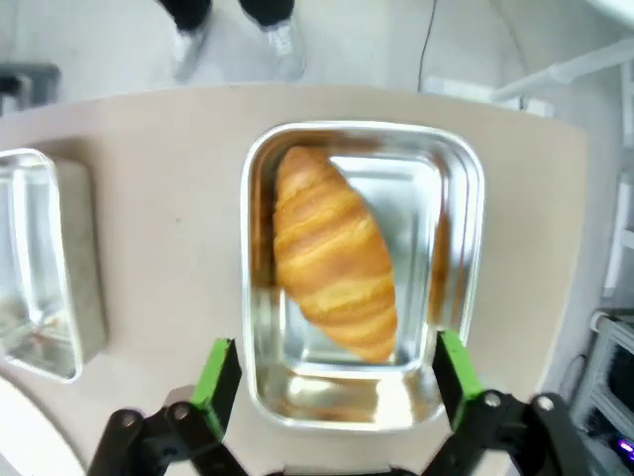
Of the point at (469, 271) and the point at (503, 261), the point at (503, 261) is lower.
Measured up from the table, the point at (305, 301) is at 43 mm.
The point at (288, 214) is 33 mm above the table.
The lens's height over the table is 236 mm.
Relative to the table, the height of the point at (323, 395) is 26 mm.
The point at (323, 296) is 48 mm above the table.
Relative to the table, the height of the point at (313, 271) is 47 mm.
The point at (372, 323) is 40 mm above the table.
